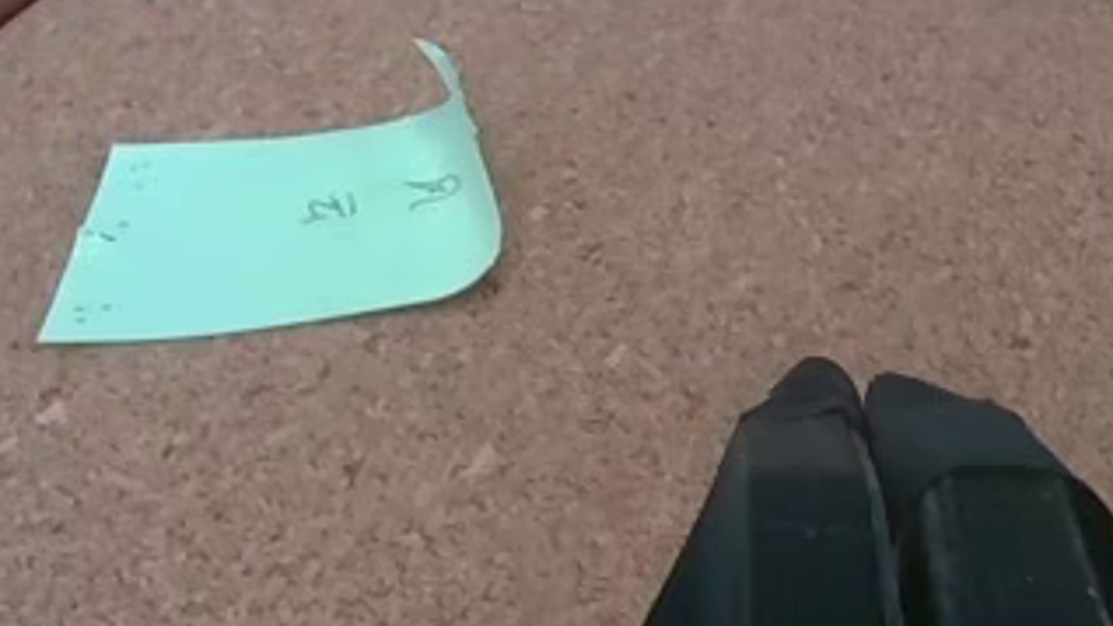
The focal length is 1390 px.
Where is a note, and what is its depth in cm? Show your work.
Position in the image: (292, 211)
Endpoints: (55, 298), (486, 151)
Apparent span = √((486 − 55)² + (298 − 151)²) = 455 px
Real span ≈ 6.8 cm
Depth = focal length × real span / apparent span = 1390 × 6.8 / 455 = 20.8 cm
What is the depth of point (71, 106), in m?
0.244
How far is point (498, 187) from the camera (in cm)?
22.3
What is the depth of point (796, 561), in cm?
6.9
